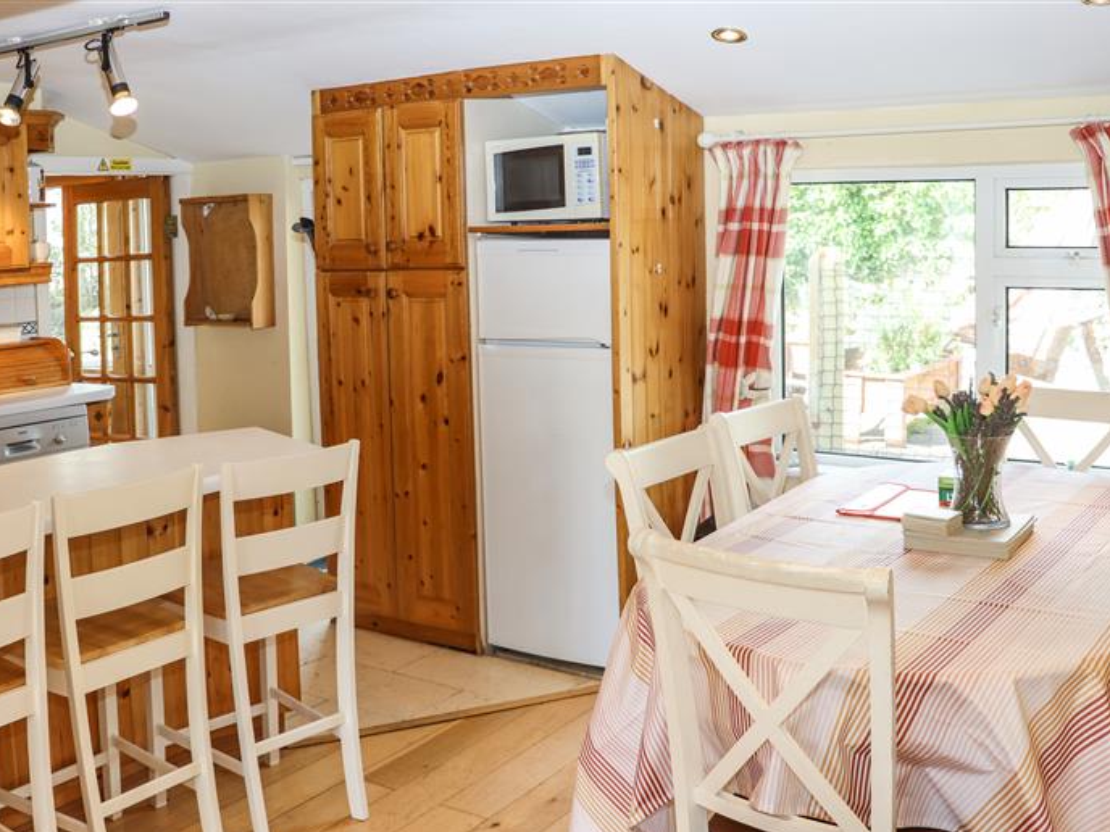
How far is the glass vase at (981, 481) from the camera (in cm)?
303.3
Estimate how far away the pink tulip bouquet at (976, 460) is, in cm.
302.3
